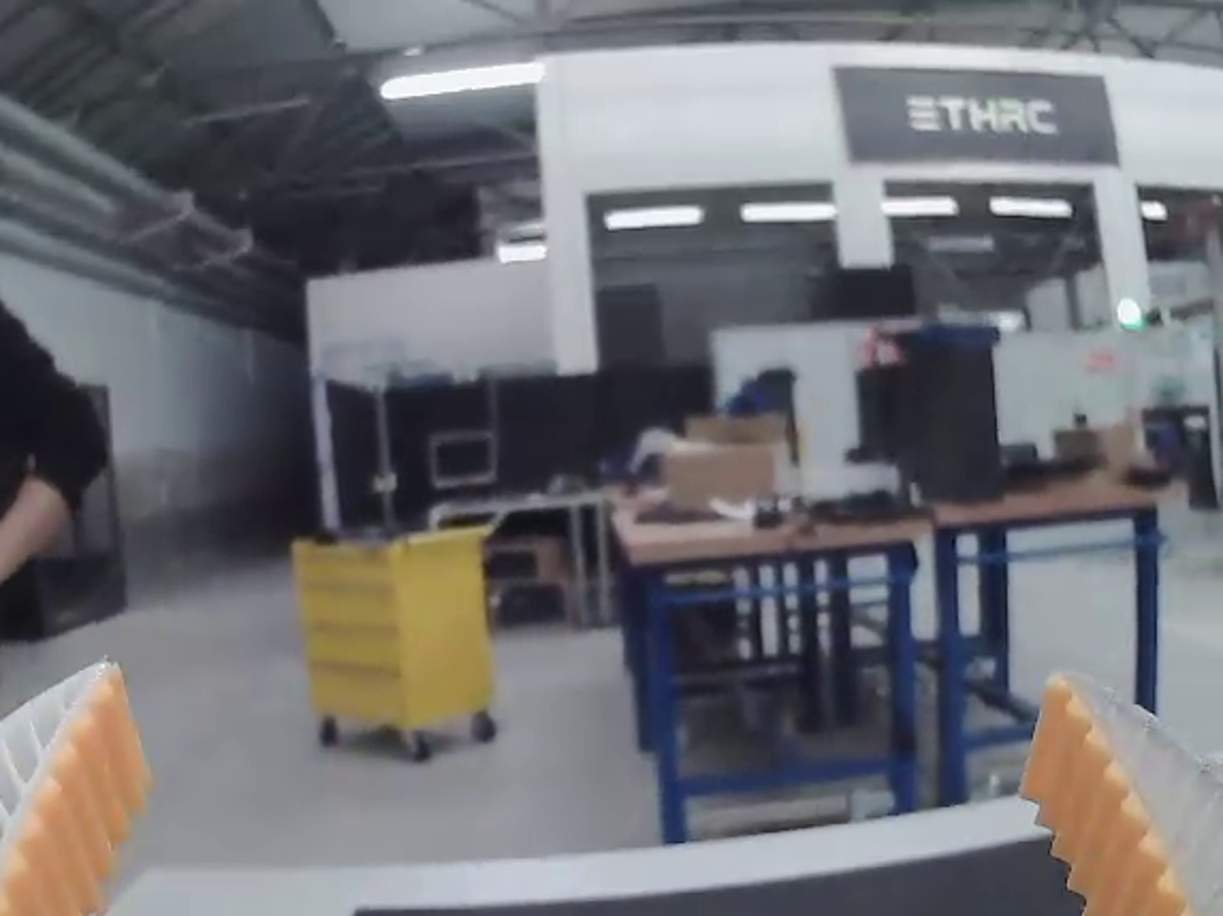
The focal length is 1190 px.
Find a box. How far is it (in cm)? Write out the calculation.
Position in the image: (741, 470)
Edges: (664, 481), (774, 470)
Size in pixels = sqrt((774 - 664)^2 + (481 - 470)^2) = 111 px
Actual size ≈ 38.0 cm
Distance = focal length * actual size / size in pixels = 1190 * 38.0 / 111 = 407.4 cm
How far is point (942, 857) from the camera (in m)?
1.013
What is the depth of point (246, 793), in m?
3.936
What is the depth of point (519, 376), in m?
7.279
